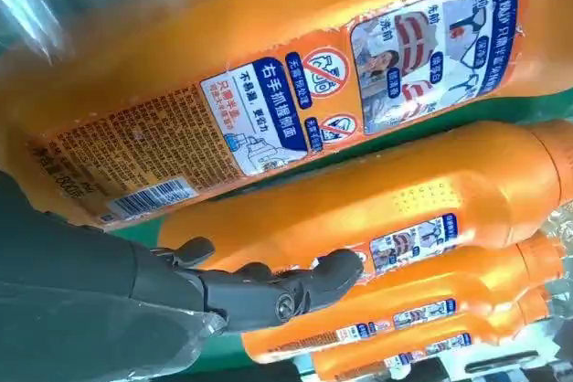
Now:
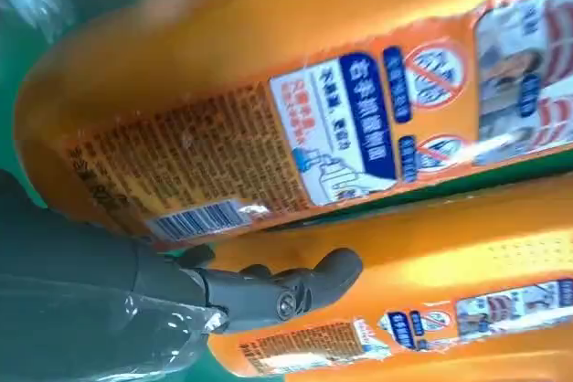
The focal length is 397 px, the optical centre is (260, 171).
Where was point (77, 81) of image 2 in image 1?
[40, 91]
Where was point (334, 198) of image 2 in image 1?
[261, 169]
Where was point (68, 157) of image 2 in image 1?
[36, 156]
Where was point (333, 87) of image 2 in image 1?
[250, 85]
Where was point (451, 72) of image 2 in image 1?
[337, 69]
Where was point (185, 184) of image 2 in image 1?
[139, 169]
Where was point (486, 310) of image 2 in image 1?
[393, 245]
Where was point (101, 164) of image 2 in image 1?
[66, 159]
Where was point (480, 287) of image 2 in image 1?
[386, 228]
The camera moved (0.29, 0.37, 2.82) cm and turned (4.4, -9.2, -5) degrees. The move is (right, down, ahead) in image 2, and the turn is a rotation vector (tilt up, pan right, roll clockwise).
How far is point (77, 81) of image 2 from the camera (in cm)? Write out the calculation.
Match in image 1: (40, 91)
Lens distortion: small
With the camera's turn undone = (40, 91) rotated by (-4.4, 9.2, 5) degrees = (125, 112)
Disparity in x = 125 - 77 = 48 px
Pixels from centre = 125 - 260 = -135 px
Depth = (focal length * move right - pixels from centre * move ahead) / disparity = (397 * 0.29 - (-135) * 2.82) / 48 = (115.13 - (-380.7)) / 48 = 495.83 / 48 = 10.3 cm
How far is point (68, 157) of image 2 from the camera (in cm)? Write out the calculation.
Match in image 1: (36, 156)
Lens distortion: small
With the camera's turn undone = (36, 156) rotated by (-4.4, 9.2, 5) degrees = (115, 171)
Disparity in x = 115 - 68 = 47 px
Pixels from centre = 115 - 260 = -145 px
Depth = (focal length * move right - pixels from centre * move ahead) / disparity = (397 * 0.29 - (-145) * 2.82) / 47 = (115.13 - (-408.9)) / 47 = 524.03 / 47 = 11.1 cm
